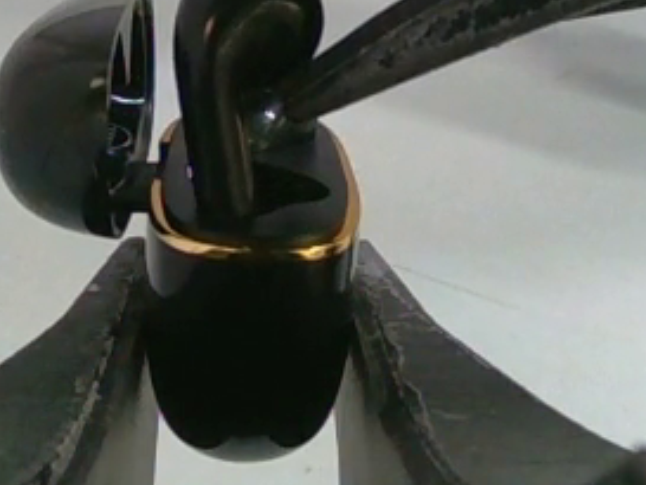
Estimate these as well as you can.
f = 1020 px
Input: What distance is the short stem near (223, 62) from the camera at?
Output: 10 centimetres
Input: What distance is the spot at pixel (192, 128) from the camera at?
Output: 10 centimetres
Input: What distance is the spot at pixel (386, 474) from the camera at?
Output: 9 centimetres
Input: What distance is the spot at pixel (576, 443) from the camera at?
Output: 8 centimetres
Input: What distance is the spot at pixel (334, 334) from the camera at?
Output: 11 centimetres
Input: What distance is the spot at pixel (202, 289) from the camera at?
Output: 10 centimetres
